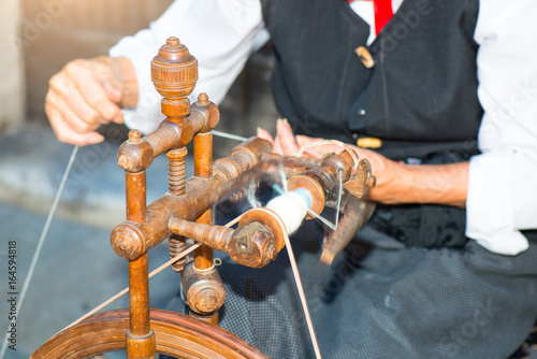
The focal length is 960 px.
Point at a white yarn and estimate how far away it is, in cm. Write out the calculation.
Pixel: (291, 207)
Edge pixels: (282, 220), (305, 190)
Size in the image = sqrt((305 - 282)^2 + (220 - 190)^2) = 38 px
Real size: about 4.3 cm
Distance = focal length * real size / size in the image = 960 * 4.3 / 38 = 108.6 cm
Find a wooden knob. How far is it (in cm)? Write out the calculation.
Pixel: (174, 77)
Edge pixels: (173, 37), (176, 117)
Size in the image = sqrt((176 - 173)^2 + (117 - 37)^2) = 80 px
Real size: about 8.9 cm
Distance = focal length * real size / size in the image = 960 * 8.9 / 80 = 106.8 cm
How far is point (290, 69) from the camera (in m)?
1.59
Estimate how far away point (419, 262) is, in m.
1.45
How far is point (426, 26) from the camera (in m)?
1.46
